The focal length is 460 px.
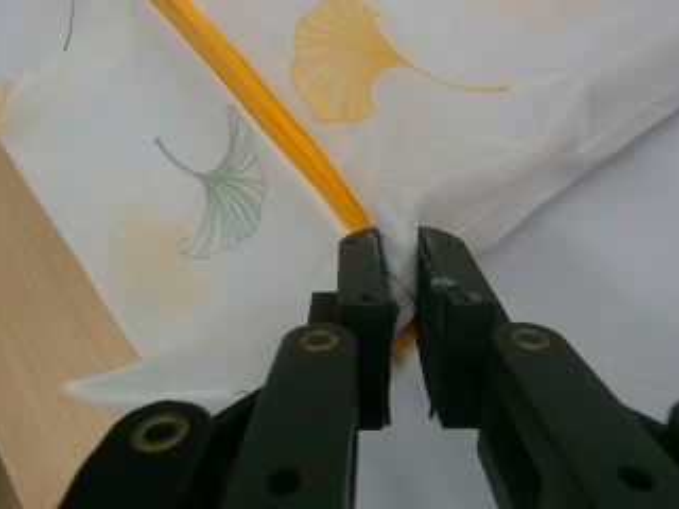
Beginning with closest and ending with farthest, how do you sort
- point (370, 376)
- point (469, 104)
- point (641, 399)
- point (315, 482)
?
point (315, 482), point (370, 376), point (641, 399), point (469, 104)

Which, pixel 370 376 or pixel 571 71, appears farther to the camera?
pixel 571 71

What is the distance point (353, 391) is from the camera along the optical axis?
0.206 feet

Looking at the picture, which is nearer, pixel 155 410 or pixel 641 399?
pixel 155 410

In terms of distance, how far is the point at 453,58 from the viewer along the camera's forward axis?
6.43 inches

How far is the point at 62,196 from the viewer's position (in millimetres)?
212

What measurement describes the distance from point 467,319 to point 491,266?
0.08m

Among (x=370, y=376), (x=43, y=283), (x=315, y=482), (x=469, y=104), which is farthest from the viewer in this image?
(x=43, y=283)

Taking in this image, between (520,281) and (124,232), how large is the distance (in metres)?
0.16

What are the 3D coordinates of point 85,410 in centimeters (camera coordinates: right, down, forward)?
(-10.0, 6.2, 18.9)

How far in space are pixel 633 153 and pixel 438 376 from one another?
114 mm

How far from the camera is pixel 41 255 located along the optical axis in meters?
0.22

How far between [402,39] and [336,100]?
0.04m

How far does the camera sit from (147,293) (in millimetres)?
188

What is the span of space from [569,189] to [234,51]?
137mm

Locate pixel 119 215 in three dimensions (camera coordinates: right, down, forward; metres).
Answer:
(-0.092, -0.017, 0.200)

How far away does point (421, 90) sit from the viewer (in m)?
0.16

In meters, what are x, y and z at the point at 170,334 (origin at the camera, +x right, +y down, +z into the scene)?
(-0.064, 0.031, 0.181)

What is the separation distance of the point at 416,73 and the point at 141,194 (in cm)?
12.3

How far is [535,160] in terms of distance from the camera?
128 millimetres

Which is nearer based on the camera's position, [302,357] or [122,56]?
[302,357]

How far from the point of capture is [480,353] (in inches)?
2.95

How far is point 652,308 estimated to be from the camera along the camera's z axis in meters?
0.13
